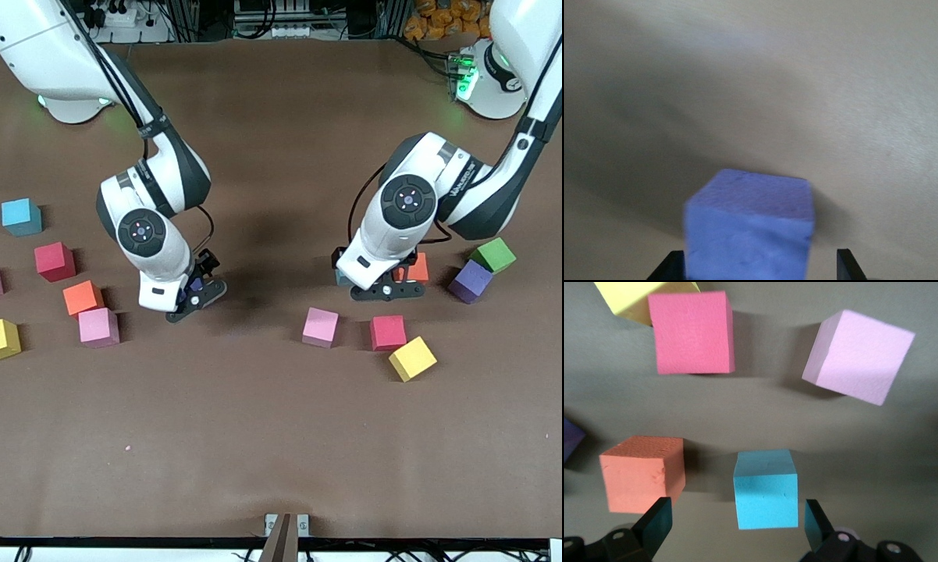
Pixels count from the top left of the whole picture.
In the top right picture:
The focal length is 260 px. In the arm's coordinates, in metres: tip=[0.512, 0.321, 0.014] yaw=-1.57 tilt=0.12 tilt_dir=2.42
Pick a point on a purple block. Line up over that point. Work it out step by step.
Purple block: at (750, 245)
Going straight down, the gripper lands at: (761, 252)
Gap right in the image ≈ 0.001 m
Gap up in the image ≈ 0.031 m
Image right, in the arm's axes = (cos(yaw), sin(yaw)) = (cos(-1.57), sin(-1.57)) = (0.001, -1.000)
Image up, in the arm's axes = (-sin(yaw), cos(yaw)) = (1.000, 0.001)
Move = gap right × image right + gap up × image up = 0.001 × (0.001, -1.000) + 0.031 × (1.000, 0.001) = (0.031, -0.001) m
Goal = tip + move = (0.512, 0.321) + (0.031, -0.001) = (0.543, 0.320) m
Length of the move = √(0.031² + (-0.001)²) = 0.031 m
Lined up already (within 0.02 m)? 0.031 ≥ 0.02, so no
